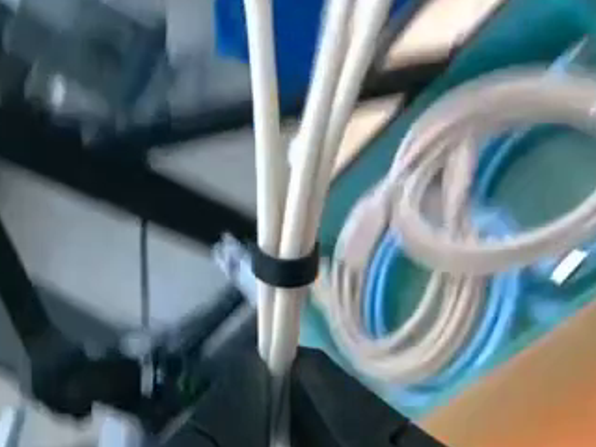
Q: Is the point at x=433, y=328 farther from the camera than the point at x=414, y=45, or is it the other way around? Reply in plain English.
A: The point at x=414, y=45 is more distant.
Q: How far is the point at x=568, y=51 from me, looking through this camera? Reply in plain English.
A: Somewhere near 38.6 cm.
Q: What's the distance between the point at x=568, y=51 and the point at x=455, y=224? Reply in plain English.
A: Roughly 12.0 cm in a straight line.
Q: Tell me the distance from the viewpoint to the point at x=589, y=138. Reply in plain English.
A: Approximately 36.6 cm.
Q: What's the camera's distance to the point at x=507, y=311? Reply in plain English.
A: Roughly 34.4 cm from the viewpoint.
Q: Report the depth value at the point at x=455, y=224. Reply in plain English.
A: I'd say 38.0 cm.
Q: Tell me the distance between the point at x=455, y=216 and the point at x=414, y=45. Reply in plain English.
A: The distance is about 21.2 cm.
